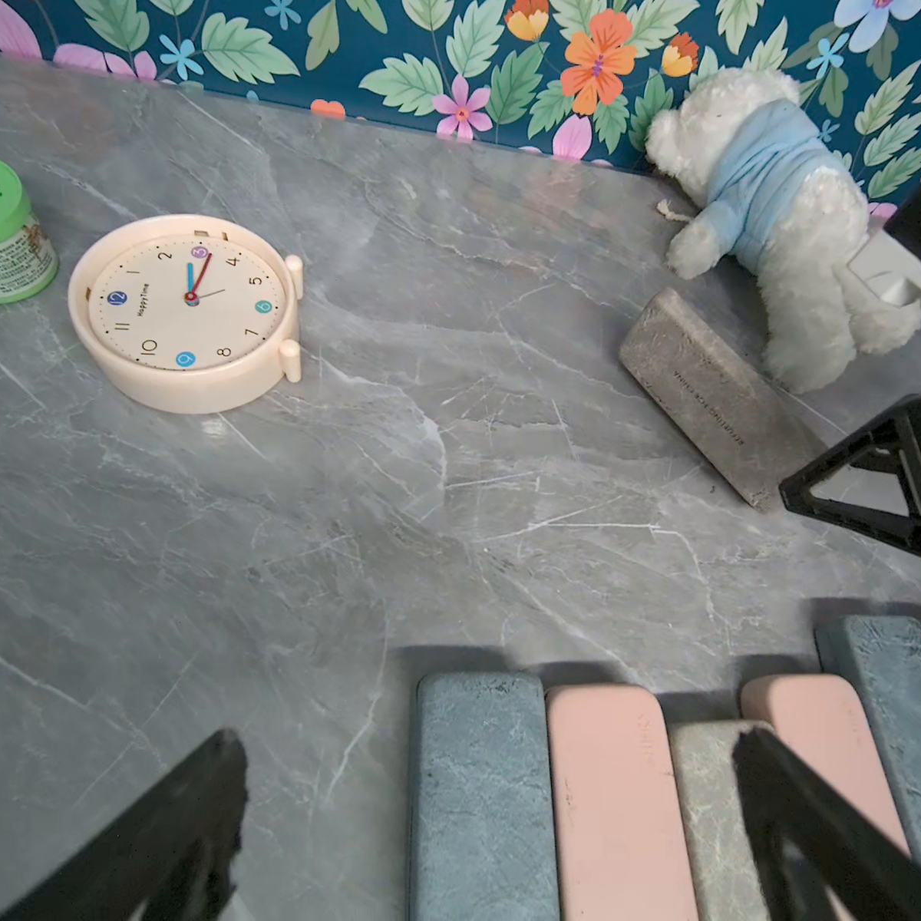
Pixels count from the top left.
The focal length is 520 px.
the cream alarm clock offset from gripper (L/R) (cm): left 19.7
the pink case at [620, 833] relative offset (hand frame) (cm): right 5.8 / down 17.7 / forward 8.6
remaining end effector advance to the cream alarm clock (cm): 26.8
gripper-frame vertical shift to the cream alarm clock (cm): up 3.0
